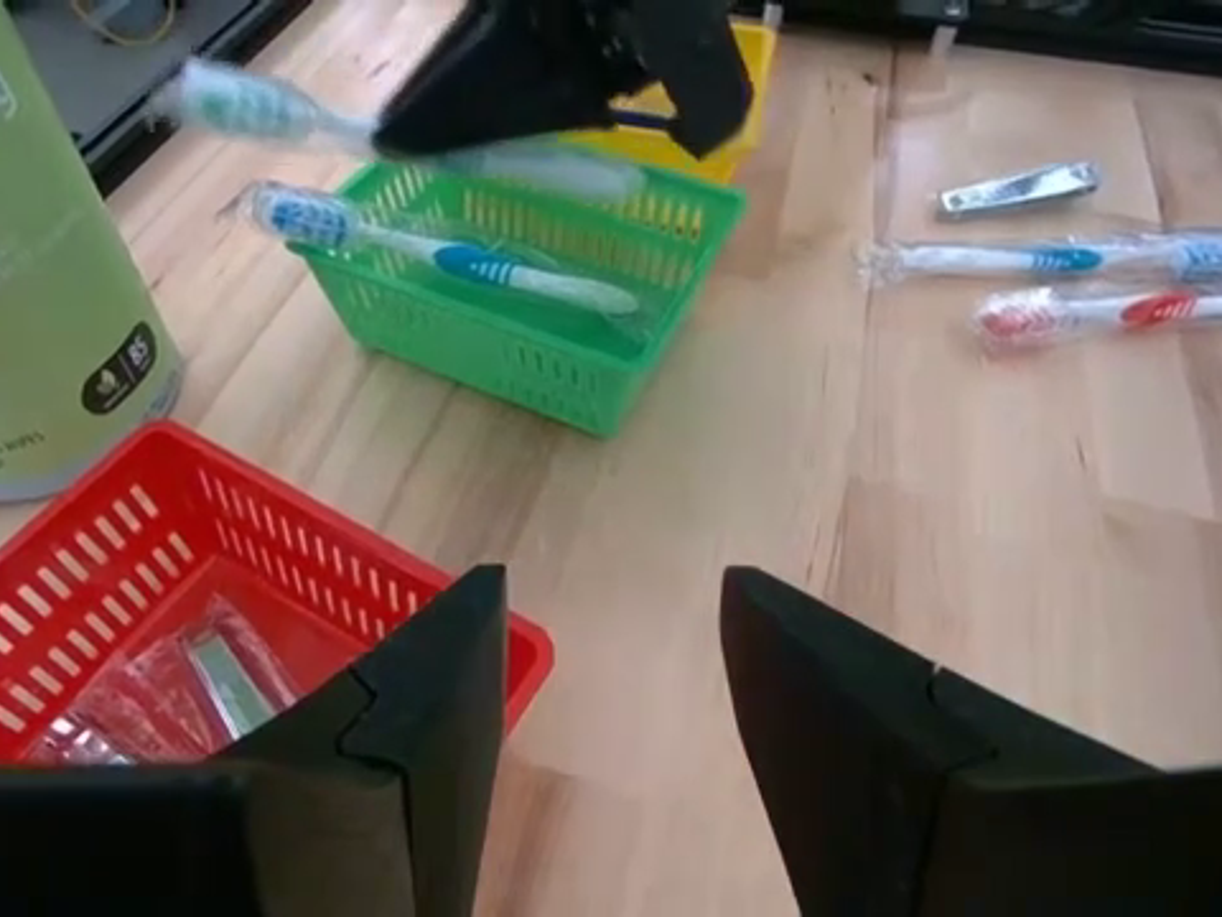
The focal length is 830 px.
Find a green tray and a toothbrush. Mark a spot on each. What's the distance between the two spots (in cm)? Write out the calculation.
Green tray: pixel (546, 355), depth: about 28.6 cm
Toothbrush: pixel (301, 215), depth: about 30.1 cm
Gap across the image: about 10.4 cm
Depth gap = 30.1 - 28.6 = 1.5 cm
Straight-line distance = sqrt(gap across the image^2 + depth gap^2) = sqrt(10.4^2 + 1.5^2) = 10.5 cm
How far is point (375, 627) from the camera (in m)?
0.26
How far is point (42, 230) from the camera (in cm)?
25.4
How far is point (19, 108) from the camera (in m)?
0.24
